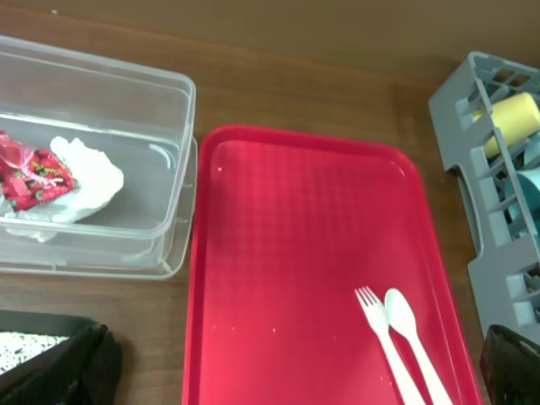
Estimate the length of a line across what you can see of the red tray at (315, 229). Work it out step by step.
Actual size ≈ 29.6 cm
Edge pixels: (191, 273), (444, 273)
Size in the image = 444 - 191 = 253 px
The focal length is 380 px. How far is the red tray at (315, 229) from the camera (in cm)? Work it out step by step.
Distance from the camera = focal length * actual size / size in the image = 380 * 29.6 / 253 = 44.5 cm
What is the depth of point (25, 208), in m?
0.33
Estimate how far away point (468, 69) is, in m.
0.56
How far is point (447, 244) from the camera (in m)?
0.50
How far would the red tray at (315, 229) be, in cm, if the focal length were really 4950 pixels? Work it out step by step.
Distance from the camera = focal length * actual size / size in the image = 4950 * 29.6 / 253 = 579.1 cm
